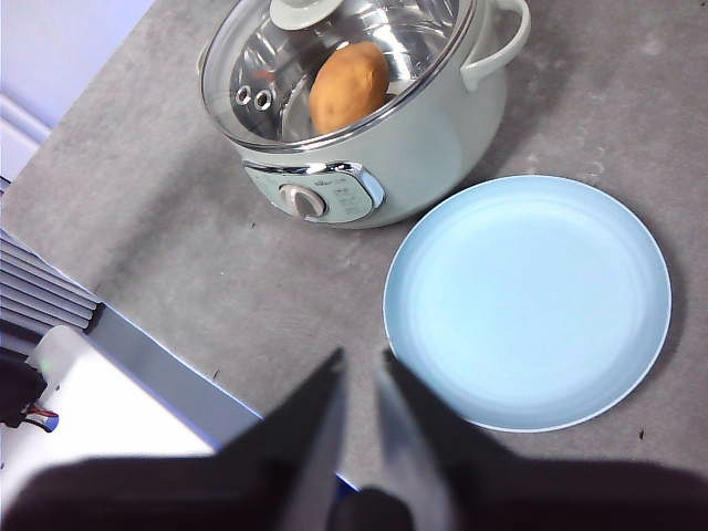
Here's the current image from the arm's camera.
does the gripper need to shift left to line up with the orange-brown potato near column 349, row 87
Yes.
Forward gap along the approach axis between gripper tips and the orange-brown potato near column 349, row 87? Report lengths in centimetres. Roughly is fine. Just the number.
32
